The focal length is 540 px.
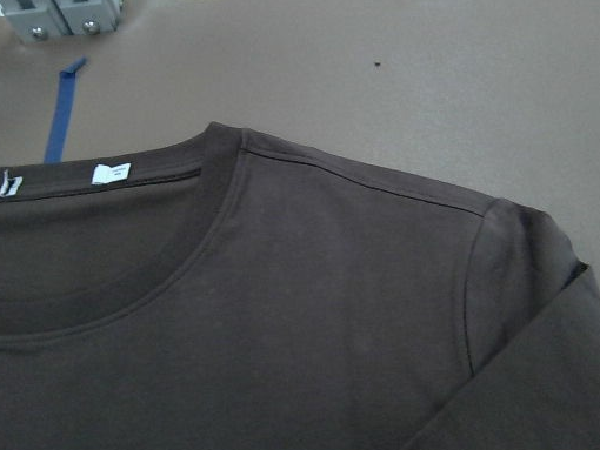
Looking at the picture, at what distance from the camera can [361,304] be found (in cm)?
24.5

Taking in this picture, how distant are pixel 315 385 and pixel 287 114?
15.2cm

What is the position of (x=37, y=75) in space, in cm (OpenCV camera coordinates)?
(-16.3, -9.3, 33.9)

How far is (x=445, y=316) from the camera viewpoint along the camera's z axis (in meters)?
0.24

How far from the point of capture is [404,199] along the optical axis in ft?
0.89

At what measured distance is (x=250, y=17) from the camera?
0.35m

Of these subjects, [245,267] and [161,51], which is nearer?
[245,267]

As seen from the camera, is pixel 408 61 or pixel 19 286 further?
pixel 408 61

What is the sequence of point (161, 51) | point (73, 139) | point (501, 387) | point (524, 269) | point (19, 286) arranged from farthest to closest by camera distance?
point (161, 51) → point (73, 139) → point (19, 286) → point (524, 269) → point (501, 387)

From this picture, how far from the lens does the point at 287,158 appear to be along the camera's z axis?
28.9cm

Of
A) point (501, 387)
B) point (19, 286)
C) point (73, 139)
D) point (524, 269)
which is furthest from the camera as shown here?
point (73, 139)

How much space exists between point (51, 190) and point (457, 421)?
0.757 feet

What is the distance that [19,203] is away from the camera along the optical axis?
0.953 ft

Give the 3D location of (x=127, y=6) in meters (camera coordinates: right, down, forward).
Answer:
(-0.111, -0.141, 0.352)

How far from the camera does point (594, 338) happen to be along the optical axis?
22.7cm

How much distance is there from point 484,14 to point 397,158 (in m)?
0.12

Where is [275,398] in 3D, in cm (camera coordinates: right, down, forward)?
(-1.0, 7.3, 22.8)

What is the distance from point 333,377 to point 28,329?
142mm

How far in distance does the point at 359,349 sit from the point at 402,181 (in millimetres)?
91

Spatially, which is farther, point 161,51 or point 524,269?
point 161,51

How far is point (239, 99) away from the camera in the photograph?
1.033ft

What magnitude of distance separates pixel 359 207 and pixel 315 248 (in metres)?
0.03

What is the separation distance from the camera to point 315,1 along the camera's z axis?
1.153 feet
